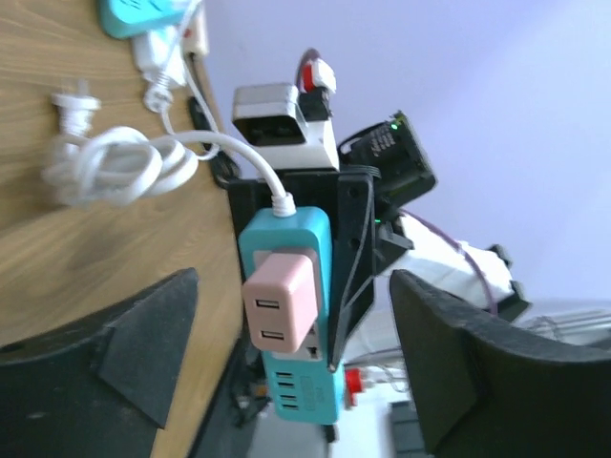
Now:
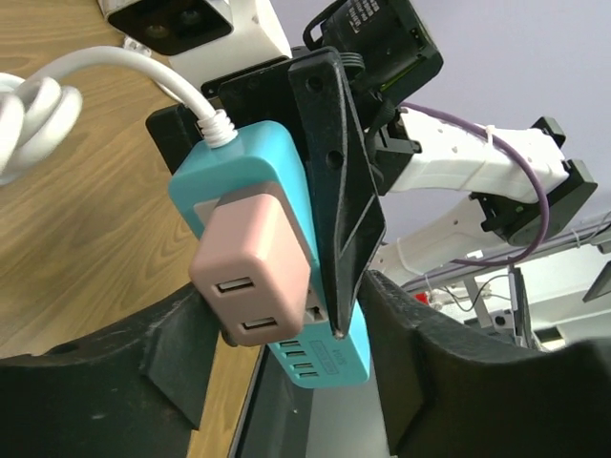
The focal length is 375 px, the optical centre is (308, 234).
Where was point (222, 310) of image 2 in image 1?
moved
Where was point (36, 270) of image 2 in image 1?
[32, 286]
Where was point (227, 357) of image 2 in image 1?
[179, 403]
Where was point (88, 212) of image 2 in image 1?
[87, 238]
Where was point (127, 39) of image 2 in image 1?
[152, 88]
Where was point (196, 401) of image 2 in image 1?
on the gripper
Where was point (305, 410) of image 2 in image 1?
out of view
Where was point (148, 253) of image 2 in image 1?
[130, 286]
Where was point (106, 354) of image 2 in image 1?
on the gripper
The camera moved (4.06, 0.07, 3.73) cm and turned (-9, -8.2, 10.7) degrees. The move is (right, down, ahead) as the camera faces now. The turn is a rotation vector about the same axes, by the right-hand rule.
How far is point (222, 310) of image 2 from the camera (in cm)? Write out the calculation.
In image 1: it moved, so can't triangulate
Depth by eye ≈ 12.7 cm
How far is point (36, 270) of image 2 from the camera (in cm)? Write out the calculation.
In image 1: (32, 286)
Lens distortion: small
Without the rotation = (32, 286) rotated by (9, 8.2, -10.7) degrees = (118, 266)
Parallax in x = 118 - 36 = 82 px
Pixels from centre = 118 - 308 = -190 px
Depth = (focal length * move right - pixels from centre * move ahead) / parallax = (375 * 4.06 - (-190) * 3.73) / 82 = (1522.5 - (-708.7)) / 82 = 2231.2 / 82 = 27.2 cm
